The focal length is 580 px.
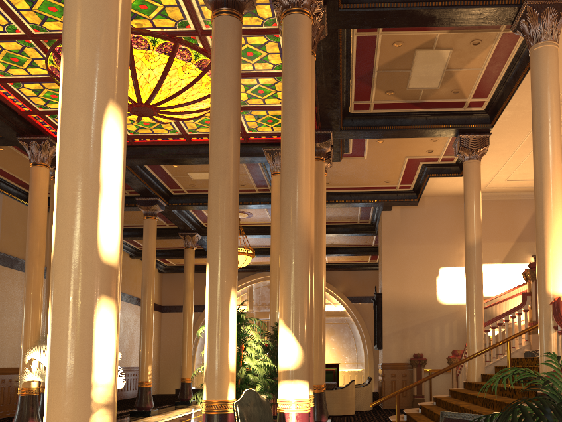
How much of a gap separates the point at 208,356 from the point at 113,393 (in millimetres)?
3310

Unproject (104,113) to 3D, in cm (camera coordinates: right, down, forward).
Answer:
(-93, -49, 327)

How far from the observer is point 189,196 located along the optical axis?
56.1 ft

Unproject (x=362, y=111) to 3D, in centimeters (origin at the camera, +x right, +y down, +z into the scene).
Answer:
(158, -191, 1160)

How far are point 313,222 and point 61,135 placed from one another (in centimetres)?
453

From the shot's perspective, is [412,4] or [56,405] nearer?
[56,405]

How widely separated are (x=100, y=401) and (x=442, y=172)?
41.3 ft

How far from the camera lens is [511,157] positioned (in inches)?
554

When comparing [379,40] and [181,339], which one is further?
[181,339]

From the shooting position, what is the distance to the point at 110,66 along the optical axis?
336 centimetres

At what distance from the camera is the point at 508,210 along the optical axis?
16783 mm

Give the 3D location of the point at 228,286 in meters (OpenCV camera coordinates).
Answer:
(-0.57, 0.84, 6.43)

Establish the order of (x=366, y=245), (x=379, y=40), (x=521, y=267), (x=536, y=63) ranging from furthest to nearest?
(x=366, y=245)
(x=521, y=267)
(x=379, y=40)
(x=536, y=63)

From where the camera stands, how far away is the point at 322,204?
11548 millimetres

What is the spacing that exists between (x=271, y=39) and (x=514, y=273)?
10761 millimetres

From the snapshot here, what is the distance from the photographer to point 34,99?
1149 cm

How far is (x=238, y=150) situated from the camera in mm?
6923

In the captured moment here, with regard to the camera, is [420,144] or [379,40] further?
[420,144]

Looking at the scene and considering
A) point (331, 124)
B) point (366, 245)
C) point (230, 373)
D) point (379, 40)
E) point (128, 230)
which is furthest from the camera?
point (366, 245)

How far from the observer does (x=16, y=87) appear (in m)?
11.1

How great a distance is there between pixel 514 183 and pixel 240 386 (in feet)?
38.6

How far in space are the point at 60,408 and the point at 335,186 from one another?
44.9 feet

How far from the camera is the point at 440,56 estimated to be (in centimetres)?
964
